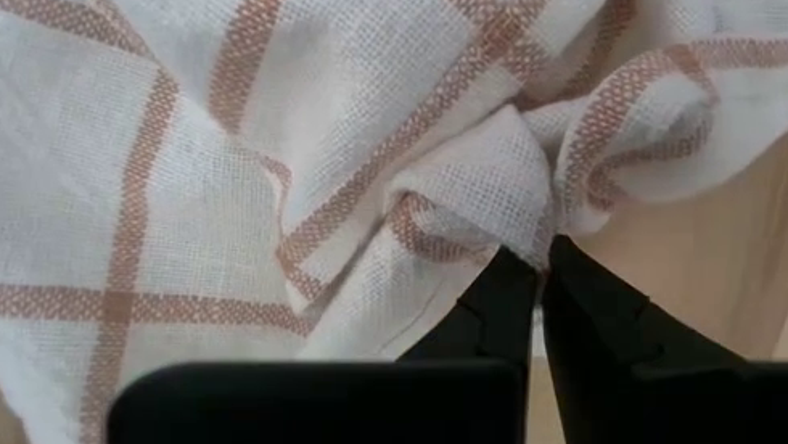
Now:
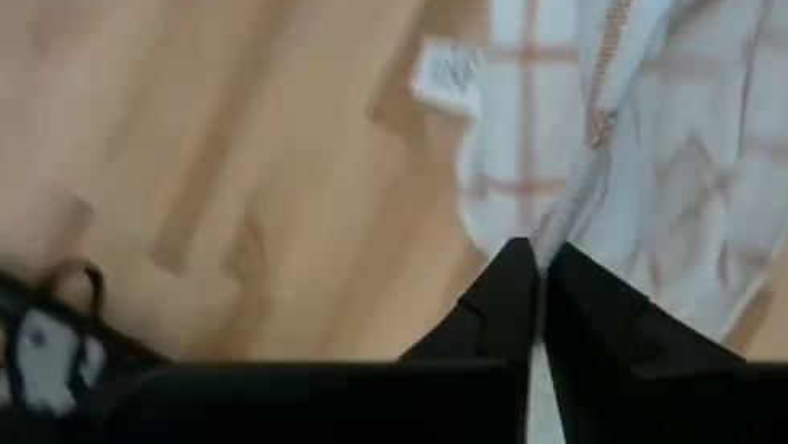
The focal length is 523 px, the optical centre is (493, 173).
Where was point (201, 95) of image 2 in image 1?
out of view
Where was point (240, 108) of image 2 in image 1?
out of view
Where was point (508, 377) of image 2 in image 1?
on the gripper
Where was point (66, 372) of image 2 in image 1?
out of view
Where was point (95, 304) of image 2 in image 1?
out of view
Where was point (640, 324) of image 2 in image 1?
on the gripper
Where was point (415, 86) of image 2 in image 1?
out of view
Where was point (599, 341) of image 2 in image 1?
on the gripper
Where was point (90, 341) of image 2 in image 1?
out of view
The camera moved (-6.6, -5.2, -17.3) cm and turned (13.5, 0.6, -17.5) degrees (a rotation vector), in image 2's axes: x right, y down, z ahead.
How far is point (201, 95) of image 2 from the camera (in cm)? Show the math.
Match in image 1: out of view, so can't triangulate
Estimated depth ≈ 33.5 cm
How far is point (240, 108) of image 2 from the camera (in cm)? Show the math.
Match in image 1: out of view, so can't triangulate
Estimated depth ≈ 33.2 cm
